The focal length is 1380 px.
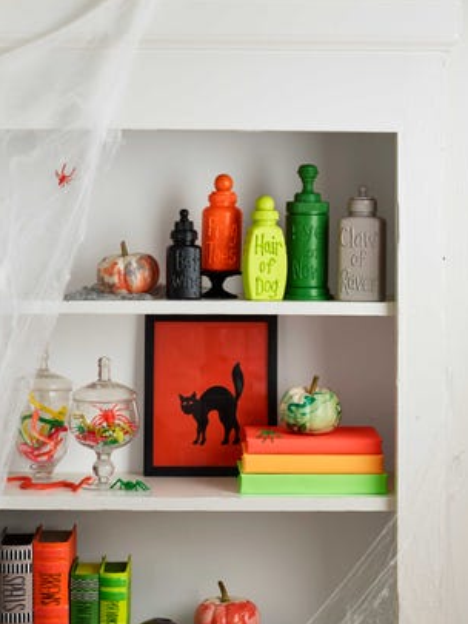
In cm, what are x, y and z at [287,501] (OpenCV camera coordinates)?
(10, 35, 257)

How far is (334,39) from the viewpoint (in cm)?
251

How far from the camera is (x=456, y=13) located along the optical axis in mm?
2500

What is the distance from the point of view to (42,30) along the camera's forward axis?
248 cm

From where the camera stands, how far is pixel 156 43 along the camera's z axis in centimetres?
251

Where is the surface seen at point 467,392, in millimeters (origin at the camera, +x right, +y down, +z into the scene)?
(451, 155, 2685)

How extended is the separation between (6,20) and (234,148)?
0.54 m

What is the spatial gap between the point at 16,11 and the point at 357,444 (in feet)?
3.33

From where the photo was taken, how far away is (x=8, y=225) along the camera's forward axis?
2461 millimetres

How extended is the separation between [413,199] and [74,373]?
0.77 metres

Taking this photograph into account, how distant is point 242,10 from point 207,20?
0.07 metres

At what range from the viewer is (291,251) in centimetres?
265

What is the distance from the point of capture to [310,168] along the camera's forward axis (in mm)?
2627

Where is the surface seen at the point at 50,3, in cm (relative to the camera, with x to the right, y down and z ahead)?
(-33, -56, 248)

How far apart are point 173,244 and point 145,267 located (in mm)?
92

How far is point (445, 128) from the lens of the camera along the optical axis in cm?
258

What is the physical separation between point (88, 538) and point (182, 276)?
1.97ft

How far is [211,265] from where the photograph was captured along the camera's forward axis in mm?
2666
